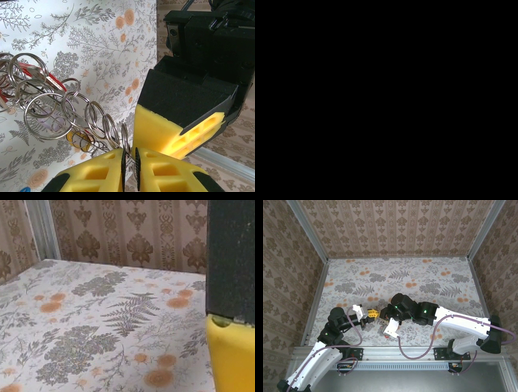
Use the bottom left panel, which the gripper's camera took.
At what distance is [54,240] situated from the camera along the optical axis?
3.288ft

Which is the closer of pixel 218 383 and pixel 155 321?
pixel 218 383

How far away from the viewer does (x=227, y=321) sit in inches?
2.92

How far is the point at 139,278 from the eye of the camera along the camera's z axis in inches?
31.65

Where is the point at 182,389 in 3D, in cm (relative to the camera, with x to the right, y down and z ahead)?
(7.1, 12.0, 47.1)

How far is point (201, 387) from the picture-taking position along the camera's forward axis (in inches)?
18.50

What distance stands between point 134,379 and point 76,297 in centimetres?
29.3

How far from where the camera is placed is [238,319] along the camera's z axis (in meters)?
0.073

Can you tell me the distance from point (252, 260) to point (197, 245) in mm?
772

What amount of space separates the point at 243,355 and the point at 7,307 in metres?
0.719

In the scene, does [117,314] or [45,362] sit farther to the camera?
[117,314]

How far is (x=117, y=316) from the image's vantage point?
26.21 inches

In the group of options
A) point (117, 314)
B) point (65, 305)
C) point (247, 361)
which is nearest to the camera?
point (247, 361)

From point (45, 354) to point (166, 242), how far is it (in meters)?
0.409

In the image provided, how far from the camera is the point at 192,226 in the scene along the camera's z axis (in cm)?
81.8

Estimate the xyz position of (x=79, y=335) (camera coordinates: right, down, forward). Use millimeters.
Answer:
(-77, 65, 622)

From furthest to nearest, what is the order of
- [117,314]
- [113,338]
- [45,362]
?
[117,314] > [113,338] > [45,362]

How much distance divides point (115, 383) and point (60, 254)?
1.942ft

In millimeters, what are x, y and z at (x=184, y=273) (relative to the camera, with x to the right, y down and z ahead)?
(122, -46, 802)

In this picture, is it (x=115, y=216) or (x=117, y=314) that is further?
(x=115, y=216)

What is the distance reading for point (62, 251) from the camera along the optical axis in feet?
3.348

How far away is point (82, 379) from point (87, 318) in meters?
0.175

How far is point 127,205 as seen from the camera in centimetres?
87.0
